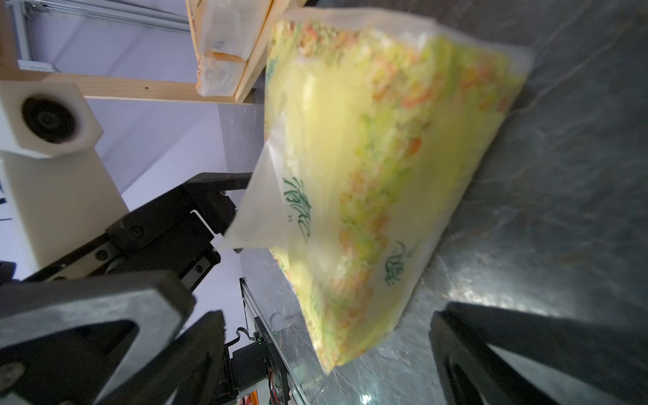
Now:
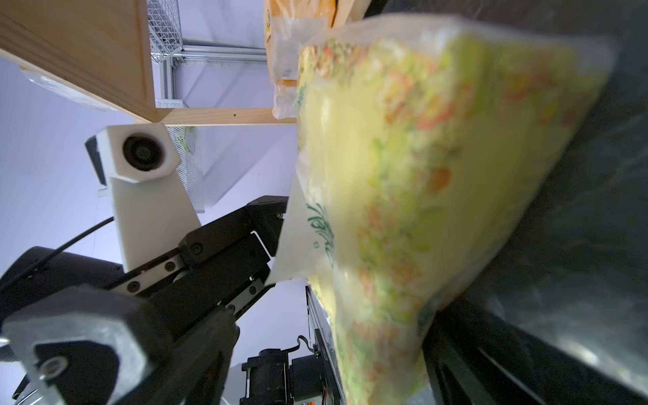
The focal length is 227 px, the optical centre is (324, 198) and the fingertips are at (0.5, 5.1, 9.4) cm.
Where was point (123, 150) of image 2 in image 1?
[23, 115]
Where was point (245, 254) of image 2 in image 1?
[188, 234]
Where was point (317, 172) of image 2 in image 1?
[296, 146]
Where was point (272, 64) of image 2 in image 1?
[204, 32]
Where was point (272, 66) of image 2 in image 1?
[203, 34]
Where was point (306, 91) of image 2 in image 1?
[282, 65]
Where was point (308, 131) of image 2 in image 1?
[286, 106]
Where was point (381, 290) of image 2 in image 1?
[361, 244]
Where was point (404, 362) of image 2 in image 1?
[372, 299]
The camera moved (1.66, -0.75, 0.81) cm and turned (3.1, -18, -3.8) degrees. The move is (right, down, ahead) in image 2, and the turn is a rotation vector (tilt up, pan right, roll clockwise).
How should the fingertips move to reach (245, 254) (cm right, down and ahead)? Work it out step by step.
In image 1: (188, 234)
Lens distortion: small
Without the rotation = (188, 234) rotated by (-3.1, 18, 3.8) degrees = (269, 236)
Parallax in x = 269 − 245 = 24 px
Pixels from centre = 269 − 324 = -55 px
Depth = (focal length × move right − pixels from centre × move ahead) ÷ parallax = (227 × 1.66 − (-55) × 0.81) ÷ 24 = (376.82 − (-44.55)) ÷ 24 = 421.37 ÷ 24 = 17.6 cm
Right of the camera ≈ -6.1 cm
Down from the camera ≈ 4.0 cm
Offset = (right, down, depth) − fingertips = (-6.1, 4.0, 17.6) − (0.5, 5.1, 9.4) = (-6.6, -1.1, 8.2) cm
Between the fingers? no
